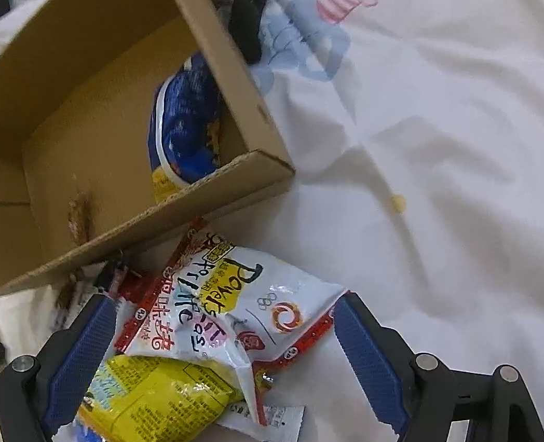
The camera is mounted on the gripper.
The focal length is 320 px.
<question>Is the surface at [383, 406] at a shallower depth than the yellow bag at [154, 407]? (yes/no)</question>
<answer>yes</answer>
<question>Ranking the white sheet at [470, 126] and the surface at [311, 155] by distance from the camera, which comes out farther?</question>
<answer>the surface at [311, 155]</answer>
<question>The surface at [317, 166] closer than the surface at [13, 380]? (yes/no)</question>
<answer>no</answer>
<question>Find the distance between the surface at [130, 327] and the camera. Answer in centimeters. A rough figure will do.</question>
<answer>17 cm</answer>
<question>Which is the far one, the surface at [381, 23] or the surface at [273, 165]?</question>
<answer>the surface at [381, 23]</answer>
